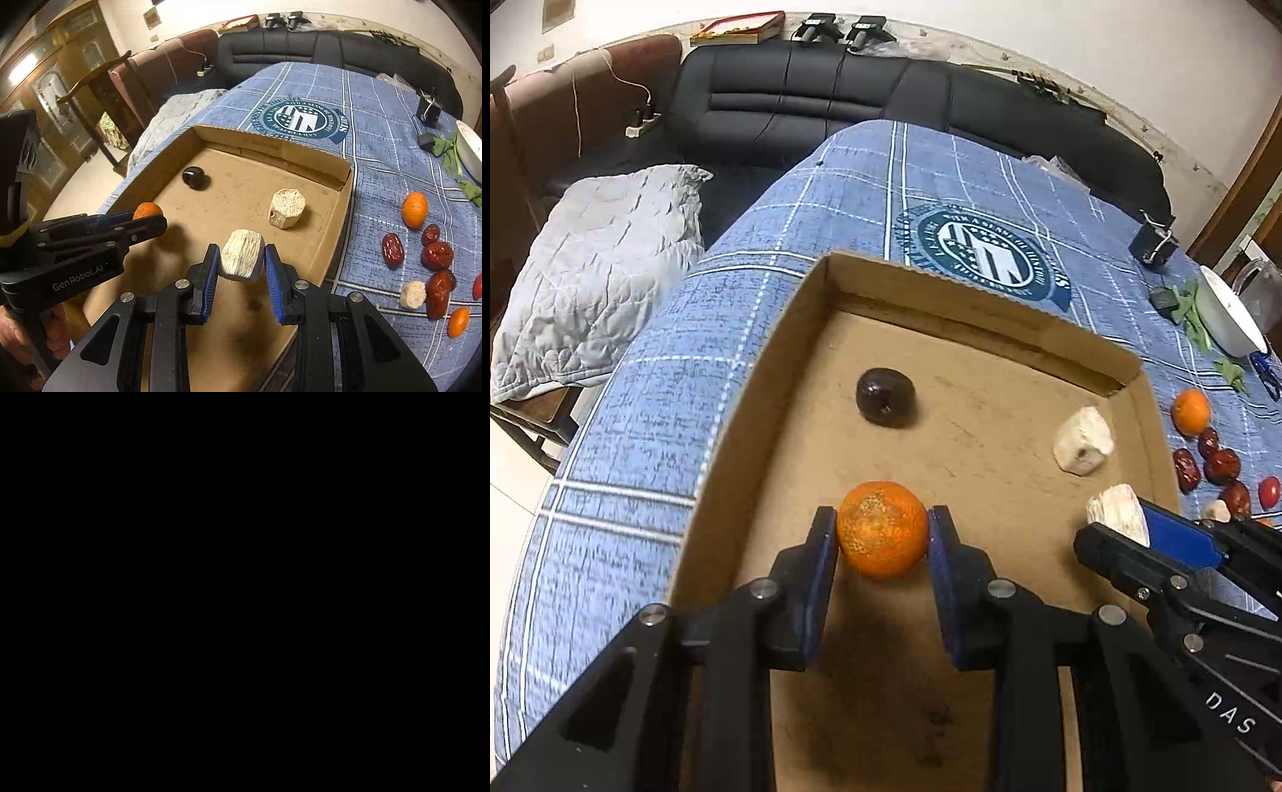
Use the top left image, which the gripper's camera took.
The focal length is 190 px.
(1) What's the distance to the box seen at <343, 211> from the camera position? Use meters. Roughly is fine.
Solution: 0.12 meters
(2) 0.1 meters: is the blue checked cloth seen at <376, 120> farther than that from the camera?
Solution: yep
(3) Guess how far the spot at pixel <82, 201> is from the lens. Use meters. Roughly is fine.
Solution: 1.51 meters
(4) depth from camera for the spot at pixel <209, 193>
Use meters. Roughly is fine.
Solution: 0.19 meters
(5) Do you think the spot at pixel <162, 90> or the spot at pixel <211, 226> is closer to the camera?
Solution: the spot at pixel <211, 226>
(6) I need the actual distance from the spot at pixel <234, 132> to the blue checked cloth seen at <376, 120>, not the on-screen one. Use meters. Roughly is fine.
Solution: 0.24 meters
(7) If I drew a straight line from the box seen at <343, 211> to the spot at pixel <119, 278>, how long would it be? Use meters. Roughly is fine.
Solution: 0.22 meters
